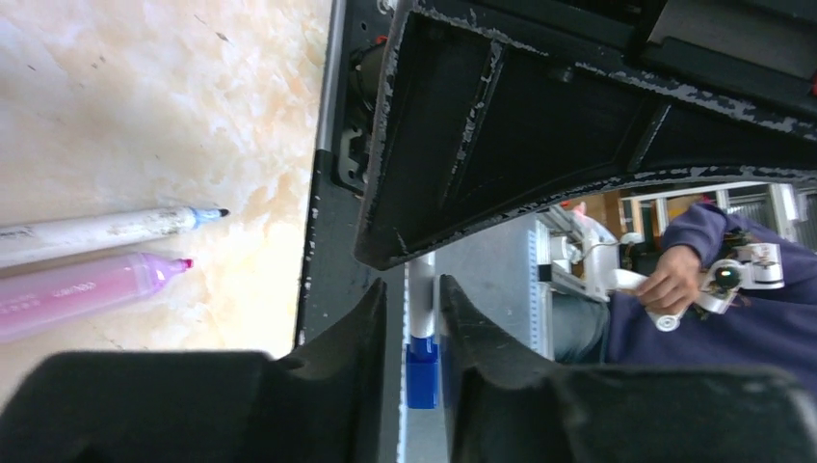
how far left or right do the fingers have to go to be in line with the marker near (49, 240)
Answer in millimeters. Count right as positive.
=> -147
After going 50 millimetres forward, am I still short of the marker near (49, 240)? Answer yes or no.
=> no
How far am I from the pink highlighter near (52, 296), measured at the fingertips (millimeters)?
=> 146
